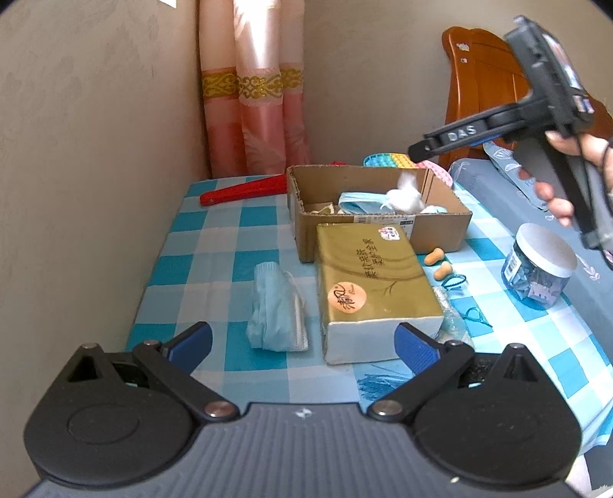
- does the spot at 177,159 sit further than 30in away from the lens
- No
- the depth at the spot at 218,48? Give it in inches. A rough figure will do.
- Close to 19in.
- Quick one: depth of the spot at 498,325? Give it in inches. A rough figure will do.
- Looks like 10in.
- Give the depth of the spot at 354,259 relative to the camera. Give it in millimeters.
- Depth: 252mm.
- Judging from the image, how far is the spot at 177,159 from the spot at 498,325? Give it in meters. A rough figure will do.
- About 0.53m.
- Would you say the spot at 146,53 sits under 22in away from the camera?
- Yes
